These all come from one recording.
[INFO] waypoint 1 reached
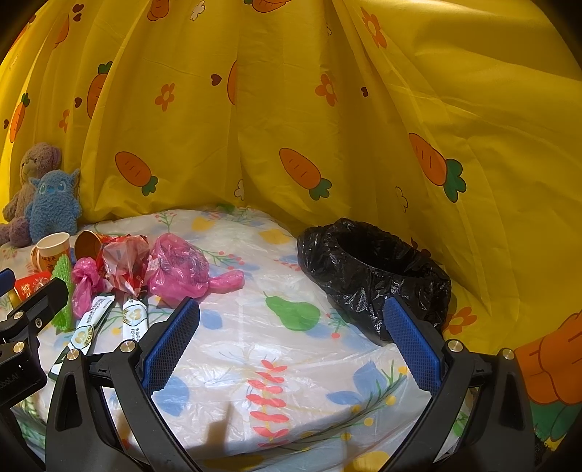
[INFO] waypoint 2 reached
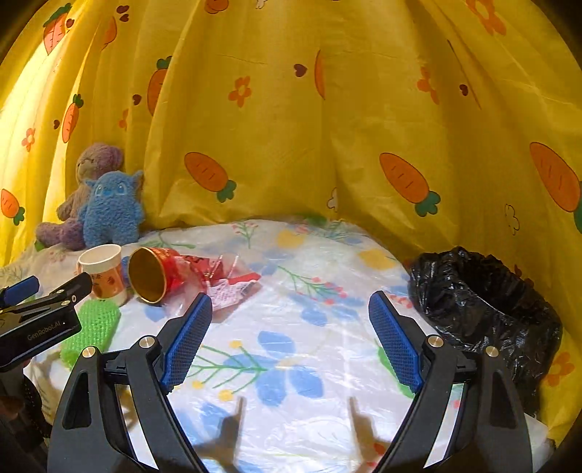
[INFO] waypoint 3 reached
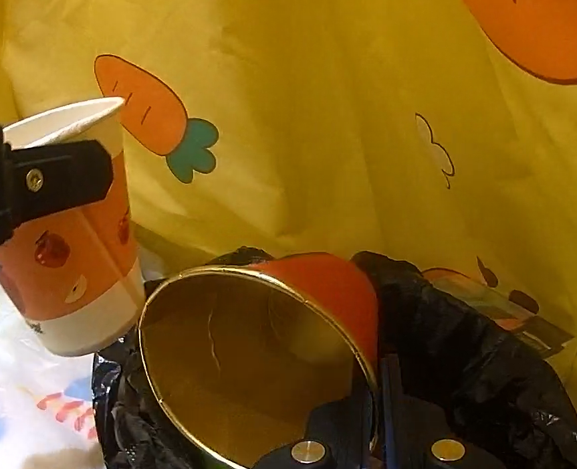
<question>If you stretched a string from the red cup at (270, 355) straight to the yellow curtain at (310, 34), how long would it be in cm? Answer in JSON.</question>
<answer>{"answer_cm": 30.5}</answer>
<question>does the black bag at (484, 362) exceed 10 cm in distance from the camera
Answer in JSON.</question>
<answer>{"answer": true}</answer>
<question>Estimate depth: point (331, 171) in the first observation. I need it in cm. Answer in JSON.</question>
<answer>{"answer_cm": 53.3}</answer>
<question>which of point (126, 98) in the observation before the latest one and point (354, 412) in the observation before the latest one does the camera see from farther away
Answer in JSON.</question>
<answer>{"answer": "point (126, 98) in the observation before the latest one"}</answer>
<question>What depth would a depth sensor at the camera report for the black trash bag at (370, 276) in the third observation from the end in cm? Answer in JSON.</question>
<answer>{"answer_cm": 31.1}</answer>
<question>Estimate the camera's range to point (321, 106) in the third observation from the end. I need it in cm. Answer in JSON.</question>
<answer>{"answer_cm": 46.5}</answer>
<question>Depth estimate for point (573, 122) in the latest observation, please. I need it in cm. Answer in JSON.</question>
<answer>{"answer_cm": 9.9}</answer>
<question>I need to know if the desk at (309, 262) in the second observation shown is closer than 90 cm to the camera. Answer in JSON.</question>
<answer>{"answer": true}</answer>
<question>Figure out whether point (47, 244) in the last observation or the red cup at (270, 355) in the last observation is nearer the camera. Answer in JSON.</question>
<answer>{"answer": "point (47, 244) in the last observation"}</answer>
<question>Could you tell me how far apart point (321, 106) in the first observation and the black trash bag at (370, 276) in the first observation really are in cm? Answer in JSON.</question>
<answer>{"answer_cm": 39.9}</answer>
